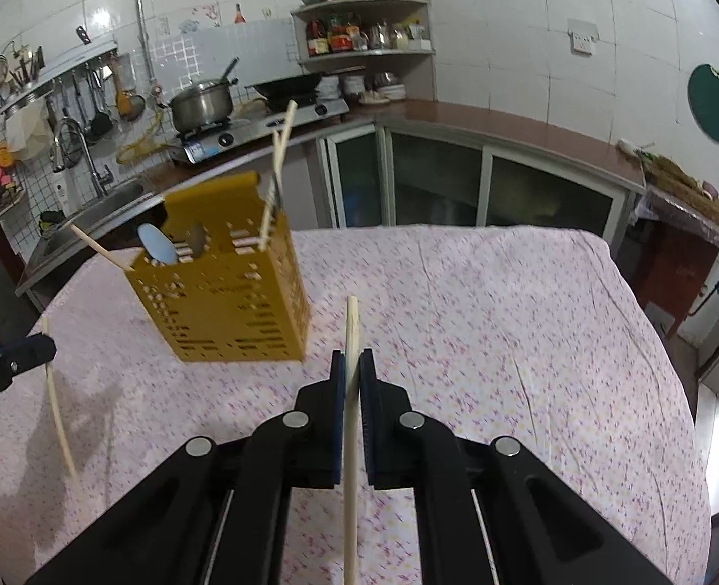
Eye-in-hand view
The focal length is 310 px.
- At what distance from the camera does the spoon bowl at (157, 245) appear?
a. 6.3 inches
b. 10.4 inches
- b. 10.4 inches
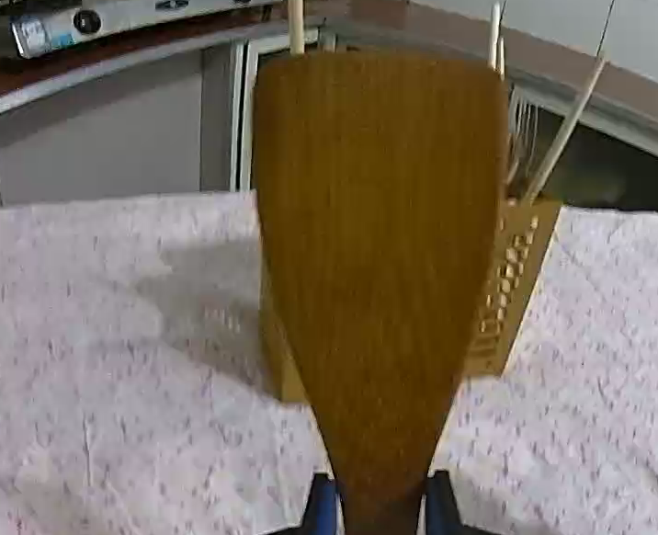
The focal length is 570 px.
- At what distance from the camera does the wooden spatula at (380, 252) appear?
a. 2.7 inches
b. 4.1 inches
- b. 4.1 inches
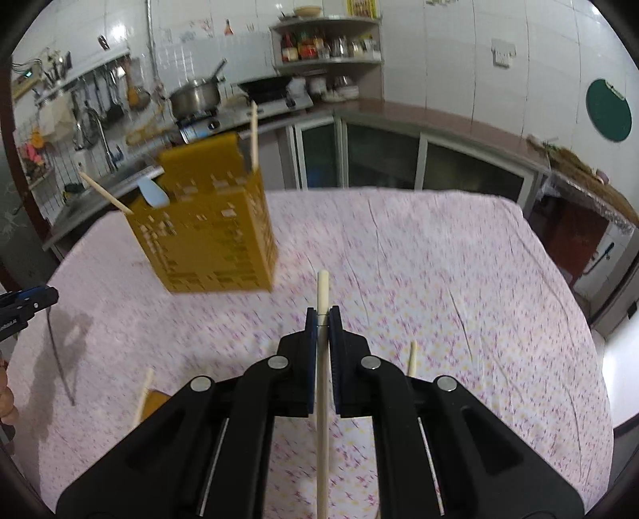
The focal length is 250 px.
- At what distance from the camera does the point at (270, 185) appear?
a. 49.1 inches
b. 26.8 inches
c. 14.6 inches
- a. 49.1 inches
